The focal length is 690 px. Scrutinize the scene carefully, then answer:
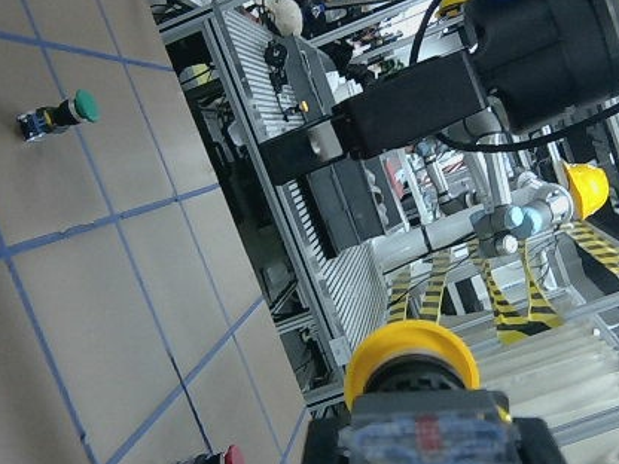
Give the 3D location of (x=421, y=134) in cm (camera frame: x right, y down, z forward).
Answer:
(5.0, -4.3, 30.4)

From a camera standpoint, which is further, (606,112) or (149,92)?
(149,92)

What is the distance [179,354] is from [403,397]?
0.85 m

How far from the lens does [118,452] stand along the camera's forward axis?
2.479 ft

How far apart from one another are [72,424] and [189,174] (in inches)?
24.80

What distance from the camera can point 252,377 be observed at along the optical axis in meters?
1.20

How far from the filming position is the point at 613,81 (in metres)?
0.31

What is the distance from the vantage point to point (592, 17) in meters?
0.29

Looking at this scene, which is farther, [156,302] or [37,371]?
[156,302]

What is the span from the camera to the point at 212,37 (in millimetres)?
1894

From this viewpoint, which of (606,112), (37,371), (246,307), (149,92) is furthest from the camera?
(246,307)

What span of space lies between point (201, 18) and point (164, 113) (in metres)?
0.75

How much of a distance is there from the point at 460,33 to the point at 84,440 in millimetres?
562

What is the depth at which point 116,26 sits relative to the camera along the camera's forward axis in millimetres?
1170

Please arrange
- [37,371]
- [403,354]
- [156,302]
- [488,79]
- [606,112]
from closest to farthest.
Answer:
[403,354] → [488,79] → [606,112] → [37,371] → [156,302]

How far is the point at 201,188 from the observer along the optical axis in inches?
50.60

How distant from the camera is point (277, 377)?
1332 mm

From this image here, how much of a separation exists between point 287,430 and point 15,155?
73.3 cm

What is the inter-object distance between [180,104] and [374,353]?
1.20 metres

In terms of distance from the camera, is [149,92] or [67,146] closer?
[67,146]

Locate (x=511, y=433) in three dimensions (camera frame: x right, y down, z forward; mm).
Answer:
(42, 42, 141)

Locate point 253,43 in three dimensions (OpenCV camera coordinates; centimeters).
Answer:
(-17.4, -59.2, 217.5)

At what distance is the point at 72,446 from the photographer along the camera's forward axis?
0.69 metres
